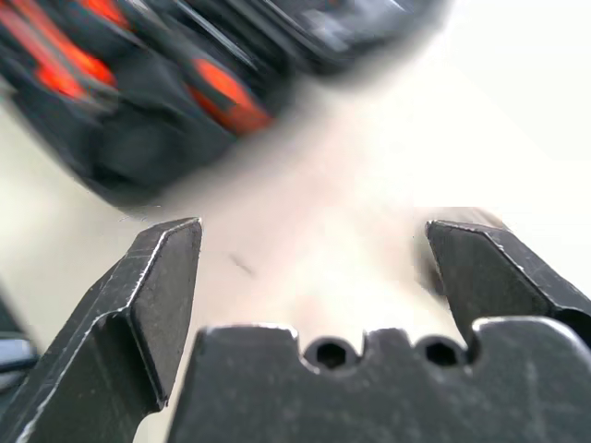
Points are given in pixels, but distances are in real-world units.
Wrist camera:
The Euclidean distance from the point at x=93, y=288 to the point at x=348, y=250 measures 13.5 cm.
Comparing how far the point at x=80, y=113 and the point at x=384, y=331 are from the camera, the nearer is the point at x=384, y=331.
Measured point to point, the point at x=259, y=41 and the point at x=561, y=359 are 21.9 cm apart.
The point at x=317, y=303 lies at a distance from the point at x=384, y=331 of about 11.7 cm.
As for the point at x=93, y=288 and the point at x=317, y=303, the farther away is the point at x=317, y=303.
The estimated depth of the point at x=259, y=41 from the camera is 21.8 cm.
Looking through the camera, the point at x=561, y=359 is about 4.7 cm away.
